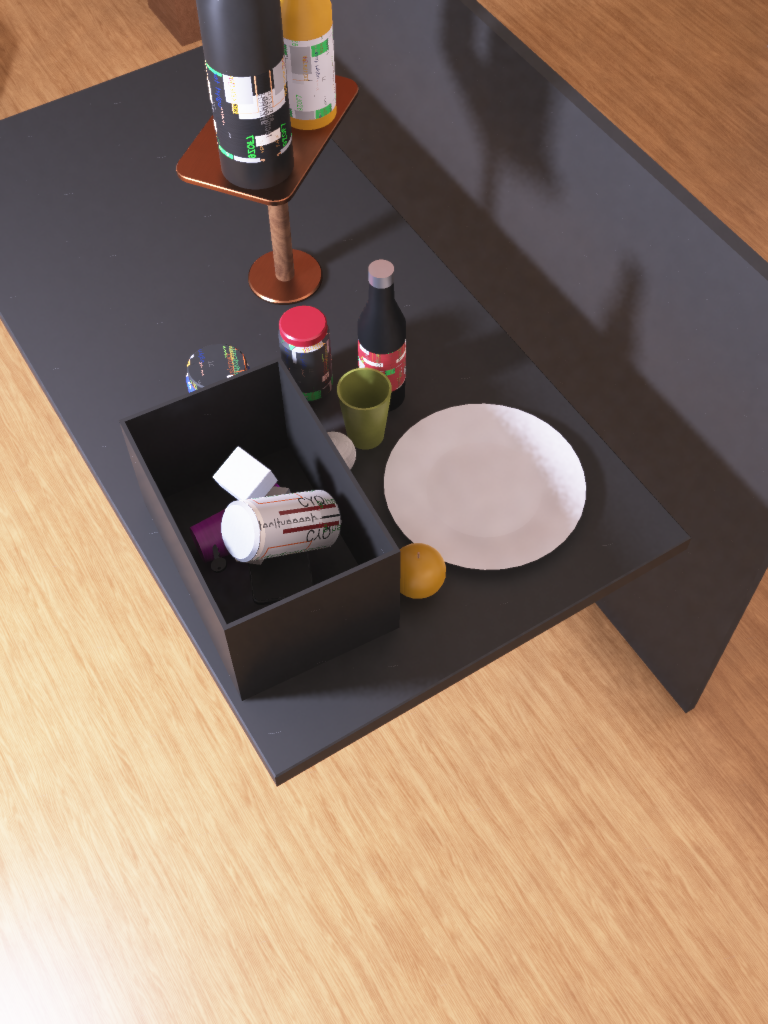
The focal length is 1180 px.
distance from camera to the block near (245, 476)? No need to be exact. Answer: I'd say 1.3 metres.
Depth to the cup near (364, 394), please. No need to be exact. Answer: It's about 1.5 metres away.
The point at (397, 679) vs the point at (14, 736), which is nearer the lens? Answer: The point at (397, 679) is nearer the lens.
which is nearer, the jar near (307, 350) or the point at (409, 720) Answer: The jar near (307, 350), by the look of it.
Please tell me the depth of the plate near (485, 486) as seen from the camera. No need to be exact. Answer: Estimated at 1.5 metres.
How far is the block near (245, 476) away from the jar near (307, 350)? No need to be exact. Answer: 0.2 metres or so.
What distance is the point at (337, 342) from the camera at? No need to be exact. Answer: About 1.6 metres.
